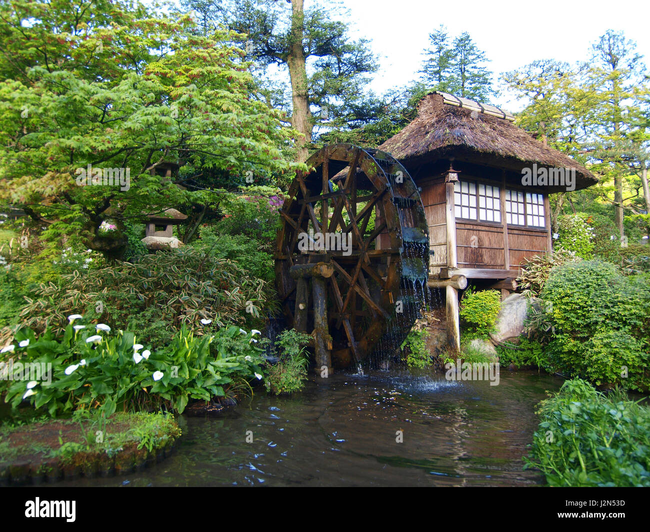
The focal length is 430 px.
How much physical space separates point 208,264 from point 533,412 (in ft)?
18.8

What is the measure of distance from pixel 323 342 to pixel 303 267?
5.06 feet

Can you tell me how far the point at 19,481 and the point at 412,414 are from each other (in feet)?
14.4

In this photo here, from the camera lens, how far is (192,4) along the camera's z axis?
55.2 feet

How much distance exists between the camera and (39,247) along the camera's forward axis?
8.03 metres

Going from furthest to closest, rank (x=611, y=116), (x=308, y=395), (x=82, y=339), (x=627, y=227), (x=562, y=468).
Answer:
(x=627, y=227), (x=611, y=116), (x=308, y=395), (x=82, y=339), (x=562, y=468)

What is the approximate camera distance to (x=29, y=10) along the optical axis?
17.2 ft

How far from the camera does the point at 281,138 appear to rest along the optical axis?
7.22 metres

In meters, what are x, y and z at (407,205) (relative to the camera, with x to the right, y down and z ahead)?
(1.56, -1.15, 8.08)

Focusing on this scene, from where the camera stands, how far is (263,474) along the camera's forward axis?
3.94 metres

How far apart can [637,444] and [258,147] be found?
4.97 m

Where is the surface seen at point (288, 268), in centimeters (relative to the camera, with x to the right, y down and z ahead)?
(-87, 7, 1008)

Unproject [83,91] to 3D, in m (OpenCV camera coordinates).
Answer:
(-2.65, -1.91, 4.68)

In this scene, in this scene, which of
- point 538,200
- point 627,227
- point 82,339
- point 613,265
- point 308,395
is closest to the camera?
point 82,339

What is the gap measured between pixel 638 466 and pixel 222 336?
4.92 m

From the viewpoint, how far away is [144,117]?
187 inches

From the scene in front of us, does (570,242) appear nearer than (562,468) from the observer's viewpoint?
No

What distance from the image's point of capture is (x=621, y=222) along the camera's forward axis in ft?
56.0

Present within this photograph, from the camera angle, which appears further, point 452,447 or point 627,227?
point 627,227

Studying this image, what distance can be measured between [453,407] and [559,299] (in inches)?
146

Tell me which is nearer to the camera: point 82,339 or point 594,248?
point 82,339

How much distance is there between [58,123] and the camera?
16.9 ft

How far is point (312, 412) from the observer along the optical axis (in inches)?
230
